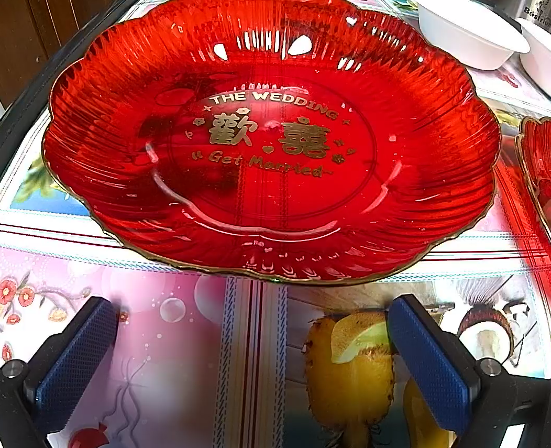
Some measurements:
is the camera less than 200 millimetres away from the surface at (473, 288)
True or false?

true

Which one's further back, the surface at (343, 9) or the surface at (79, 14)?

the surface at (79, 14)

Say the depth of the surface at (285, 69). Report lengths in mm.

193 millimetres

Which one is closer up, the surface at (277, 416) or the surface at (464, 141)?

the surface at (277, 416)

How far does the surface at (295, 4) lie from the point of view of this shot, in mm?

175 millimetres

